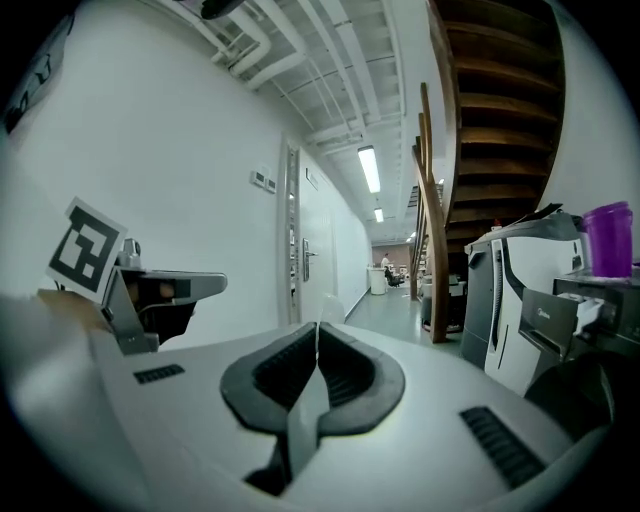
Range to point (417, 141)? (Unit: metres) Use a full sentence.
Point (417, 141) sits 1.378 metres from the camera.
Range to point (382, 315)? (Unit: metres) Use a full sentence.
Point (382, 315) sits 2.409 metres from the camera.
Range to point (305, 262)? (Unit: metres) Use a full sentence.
Point (305, 262) sits 1.171 metres from the camera.
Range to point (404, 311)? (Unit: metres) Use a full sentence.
Point (404, 311) sits 2.432 metres from the camera.
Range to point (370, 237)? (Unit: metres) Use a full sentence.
Point (370, 237) sits 4.244 metres from the camera.
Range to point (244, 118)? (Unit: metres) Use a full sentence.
Point (244, 118) sits 0.754 metres from the camera.
